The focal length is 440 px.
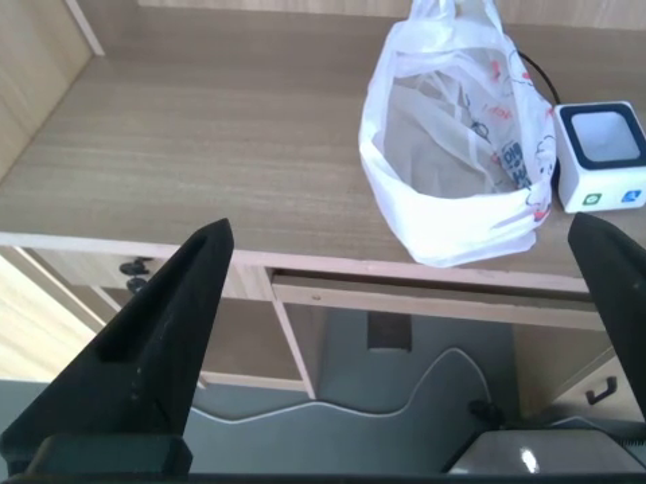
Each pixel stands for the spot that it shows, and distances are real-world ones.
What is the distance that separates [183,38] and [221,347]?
63.2 cm

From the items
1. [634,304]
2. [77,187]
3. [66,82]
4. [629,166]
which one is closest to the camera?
[634,304]

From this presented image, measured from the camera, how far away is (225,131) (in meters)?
0.577

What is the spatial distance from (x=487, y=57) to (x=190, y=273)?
22.07 inches

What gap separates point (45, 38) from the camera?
1.952ft

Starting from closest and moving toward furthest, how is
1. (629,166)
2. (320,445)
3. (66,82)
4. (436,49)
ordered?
1. (629,166)
2. (436,49)
3. (66,82)
4. (320,445)

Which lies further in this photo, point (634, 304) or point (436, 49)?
point (436, 49)

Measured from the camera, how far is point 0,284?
633mm

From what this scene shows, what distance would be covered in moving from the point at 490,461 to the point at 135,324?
807 millimetres

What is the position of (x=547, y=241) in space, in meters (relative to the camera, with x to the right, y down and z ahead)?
(0.236, 0.000, 0.457)

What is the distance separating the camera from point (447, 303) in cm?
53.1

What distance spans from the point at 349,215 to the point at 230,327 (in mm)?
643

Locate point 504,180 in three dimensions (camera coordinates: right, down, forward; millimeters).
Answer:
(204, -69, 495)

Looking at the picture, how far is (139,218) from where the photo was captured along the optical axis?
0.502 metres

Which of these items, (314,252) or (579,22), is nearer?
(314,252)

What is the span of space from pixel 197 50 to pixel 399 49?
0.311 meters

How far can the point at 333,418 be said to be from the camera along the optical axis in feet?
3.363

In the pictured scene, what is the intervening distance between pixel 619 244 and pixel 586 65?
0.657 meters

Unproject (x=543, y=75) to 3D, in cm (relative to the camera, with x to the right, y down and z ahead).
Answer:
(30.7, -23.2, 60.8)

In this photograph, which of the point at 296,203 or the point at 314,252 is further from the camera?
the point at 296,203

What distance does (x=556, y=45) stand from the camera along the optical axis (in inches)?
25.85

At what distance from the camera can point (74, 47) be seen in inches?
25.45

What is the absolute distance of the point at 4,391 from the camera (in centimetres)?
114.9
